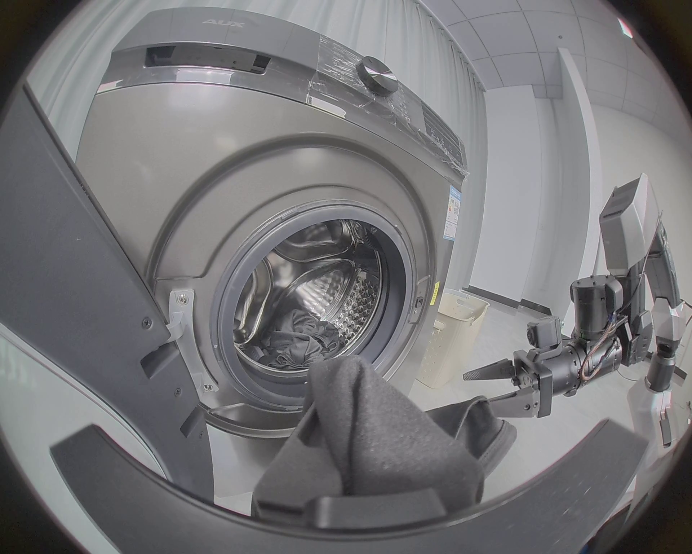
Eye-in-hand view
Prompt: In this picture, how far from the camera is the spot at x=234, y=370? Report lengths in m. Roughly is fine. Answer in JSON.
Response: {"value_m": 0.19}

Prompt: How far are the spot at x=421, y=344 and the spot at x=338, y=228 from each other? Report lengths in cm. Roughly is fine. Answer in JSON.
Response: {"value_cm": 41}

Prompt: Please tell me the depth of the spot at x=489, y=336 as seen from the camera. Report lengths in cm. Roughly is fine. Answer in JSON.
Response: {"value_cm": 114}

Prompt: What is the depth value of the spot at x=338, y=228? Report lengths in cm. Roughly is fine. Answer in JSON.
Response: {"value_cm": 57}

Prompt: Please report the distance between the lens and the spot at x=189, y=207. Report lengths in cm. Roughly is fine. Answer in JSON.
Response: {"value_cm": 12}

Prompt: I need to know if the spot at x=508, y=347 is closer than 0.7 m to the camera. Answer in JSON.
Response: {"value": false}

